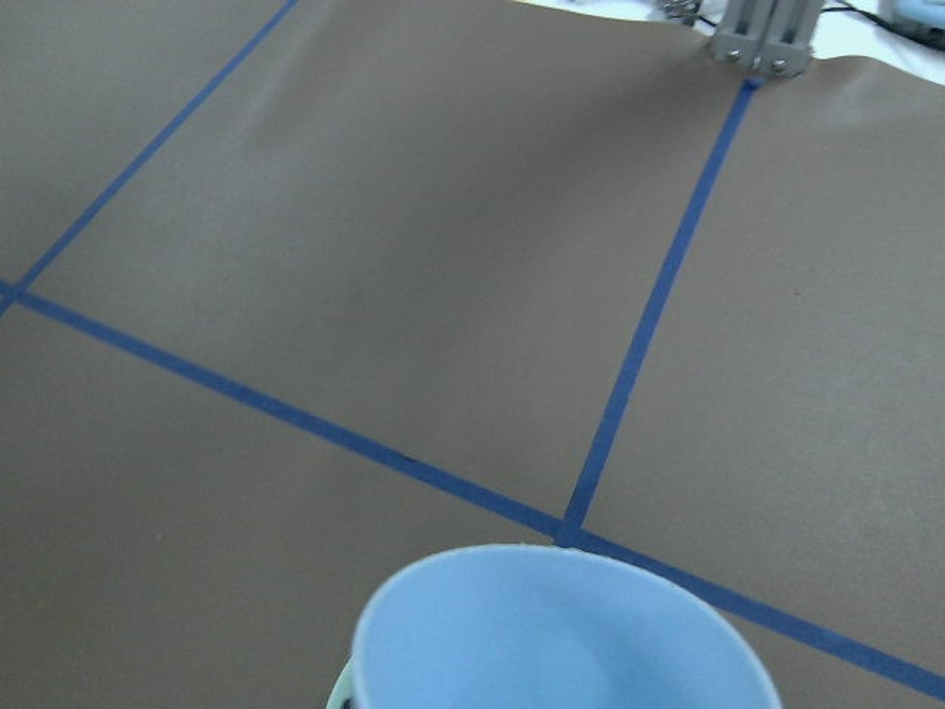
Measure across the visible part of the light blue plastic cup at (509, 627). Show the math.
Actual span ≈ 10.0 cm
Edge pixels: (358, 627), (731, 627)
Span in the image = 731 − 358 = 373 px
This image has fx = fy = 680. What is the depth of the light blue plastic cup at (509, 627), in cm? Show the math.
Distance = focal length × actual span / span in the image = 680 × 10.0 / 373 = 18.2 cm
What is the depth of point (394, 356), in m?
0.410
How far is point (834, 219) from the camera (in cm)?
43.2
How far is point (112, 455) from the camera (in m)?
0.393
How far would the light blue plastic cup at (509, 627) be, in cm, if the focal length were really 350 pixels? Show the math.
Distance = focal length × actual span / span in the image = 350 × 10.0 / 373 = 9.4 cm
